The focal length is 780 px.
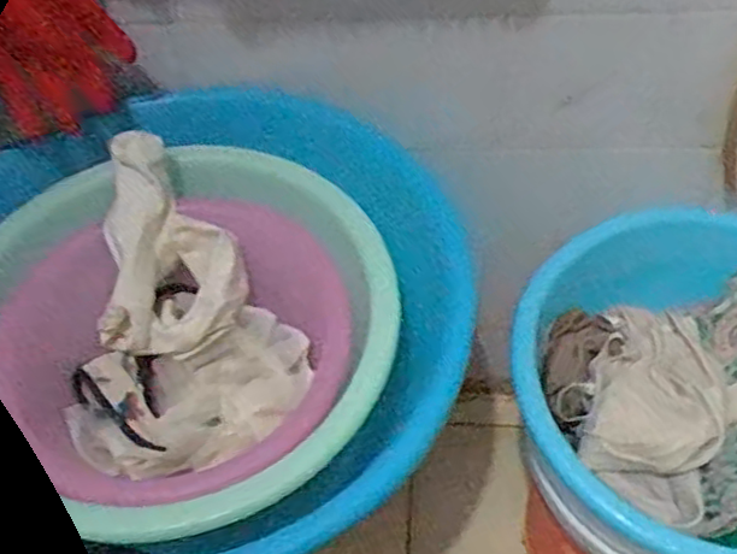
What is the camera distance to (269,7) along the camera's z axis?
0.62 m

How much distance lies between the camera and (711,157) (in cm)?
78.9

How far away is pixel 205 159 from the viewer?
70.8 cm

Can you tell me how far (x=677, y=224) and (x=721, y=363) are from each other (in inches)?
5.32

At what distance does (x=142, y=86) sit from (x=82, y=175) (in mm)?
97

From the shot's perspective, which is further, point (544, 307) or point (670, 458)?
point (544, 307)

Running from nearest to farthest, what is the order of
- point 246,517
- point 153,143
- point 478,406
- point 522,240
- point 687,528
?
point 246,517 → point 687,528 → point 153,143 → point 522,240 → point 478,406

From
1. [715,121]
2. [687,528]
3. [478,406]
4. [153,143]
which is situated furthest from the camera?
[478,406]

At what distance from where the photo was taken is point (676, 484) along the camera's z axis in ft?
2.02

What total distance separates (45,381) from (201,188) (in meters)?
0.22

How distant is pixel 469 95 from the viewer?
29.91 inches

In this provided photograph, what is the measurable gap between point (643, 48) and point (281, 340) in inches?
16.56

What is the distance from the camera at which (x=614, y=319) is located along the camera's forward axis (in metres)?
0.70

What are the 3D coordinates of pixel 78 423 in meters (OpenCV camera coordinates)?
(-0.255, 0.129, 0.684)

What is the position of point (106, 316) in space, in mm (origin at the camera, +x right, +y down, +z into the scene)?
(-231, 35, 686)

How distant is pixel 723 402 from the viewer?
61.6 cm

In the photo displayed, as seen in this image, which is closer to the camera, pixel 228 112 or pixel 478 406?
pixel 228 112

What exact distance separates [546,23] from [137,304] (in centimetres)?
43.5

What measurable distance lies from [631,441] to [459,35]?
37.3cm

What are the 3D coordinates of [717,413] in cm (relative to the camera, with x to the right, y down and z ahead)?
(27.1, 10.6, 60.4)

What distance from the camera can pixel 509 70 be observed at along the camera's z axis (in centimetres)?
72.8

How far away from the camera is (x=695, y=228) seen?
70.9 cm

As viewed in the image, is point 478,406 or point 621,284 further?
point 478,406
